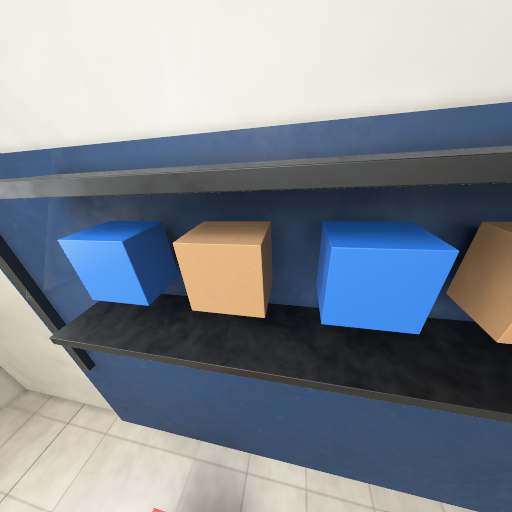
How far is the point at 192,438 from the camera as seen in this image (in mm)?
1463

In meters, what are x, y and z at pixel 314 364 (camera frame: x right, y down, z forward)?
(0.144, 0.267, 0.469)

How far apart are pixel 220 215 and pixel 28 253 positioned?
90.6cm

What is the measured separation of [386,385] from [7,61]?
1.290 meters

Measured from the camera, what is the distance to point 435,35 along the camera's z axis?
36.3 cm

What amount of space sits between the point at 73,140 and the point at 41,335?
1440 mm

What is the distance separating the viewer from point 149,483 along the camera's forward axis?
130.8 centimetres

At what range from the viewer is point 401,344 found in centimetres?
50.2

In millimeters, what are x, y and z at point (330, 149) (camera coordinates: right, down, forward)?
(167, -238, 426)

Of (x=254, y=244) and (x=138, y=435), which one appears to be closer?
(x=254, y=244)

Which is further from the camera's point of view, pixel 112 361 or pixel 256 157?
pixel 112 361

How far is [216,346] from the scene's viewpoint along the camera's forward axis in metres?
0.531

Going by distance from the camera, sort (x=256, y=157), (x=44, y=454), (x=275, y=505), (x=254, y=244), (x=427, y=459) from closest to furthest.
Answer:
(x=254, y=244) → (x=256, y=157) → (x=427, y=459) → (x=275, y=505) → (x=44, y=454)

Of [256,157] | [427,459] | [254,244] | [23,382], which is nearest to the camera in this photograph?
[254,244]

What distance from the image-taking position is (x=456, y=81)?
0.385 m

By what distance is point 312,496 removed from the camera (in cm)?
121.5

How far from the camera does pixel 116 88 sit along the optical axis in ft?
1.676

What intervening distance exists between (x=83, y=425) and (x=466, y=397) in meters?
2.549

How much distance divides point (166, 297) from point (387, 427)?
45.59 inches

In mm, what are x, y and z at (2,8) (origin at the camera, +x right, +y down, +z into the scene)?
(-636, -621, 478)

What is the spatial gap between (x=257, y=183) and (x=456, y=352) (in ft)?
2.095

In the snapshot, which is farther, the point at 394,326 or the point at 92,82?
the point at 92,82

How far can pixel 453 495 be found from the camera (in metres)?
1.065
